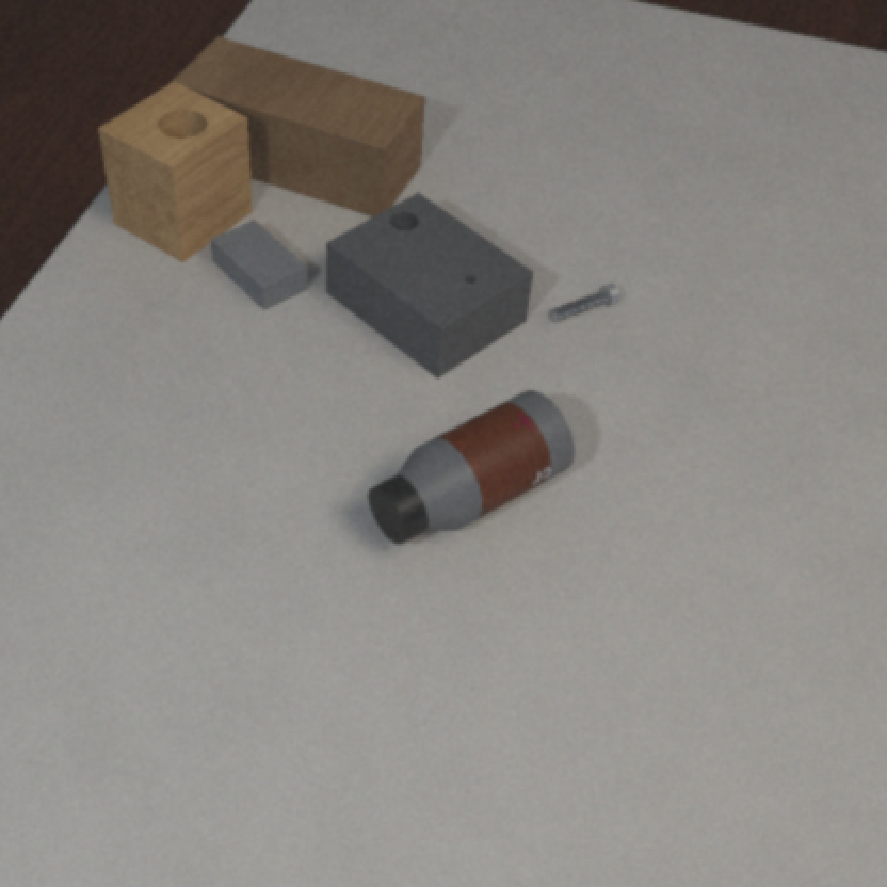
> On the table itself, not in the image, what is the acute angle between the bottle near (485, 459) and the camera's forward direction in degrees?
49 degrees
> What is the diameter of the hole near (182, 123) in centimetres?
2.7 cm
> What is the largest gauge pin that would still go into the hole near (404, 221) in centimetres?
1.6 cm
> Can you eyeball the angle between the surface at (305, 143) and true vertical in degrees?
0 degrees
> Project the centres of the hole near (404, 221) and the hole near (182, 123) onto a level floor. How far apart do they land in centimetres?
13.1 cm
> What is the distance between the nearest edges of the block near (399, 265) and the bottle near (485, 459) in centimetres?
5.3 cm
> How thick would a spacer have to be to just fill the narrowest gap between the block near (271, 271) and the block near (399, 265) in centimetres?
1.1 cm
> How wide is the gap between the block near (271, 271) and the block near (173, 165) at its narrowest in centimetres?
1.2 cm
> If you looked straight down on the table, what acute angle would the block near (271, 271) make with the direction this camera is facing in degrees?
44 degrees
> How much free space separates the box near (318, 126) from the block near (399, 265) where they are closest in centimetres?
2.7 cm
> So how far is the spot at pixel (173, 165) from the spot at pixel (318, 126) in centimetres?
9.7 cm
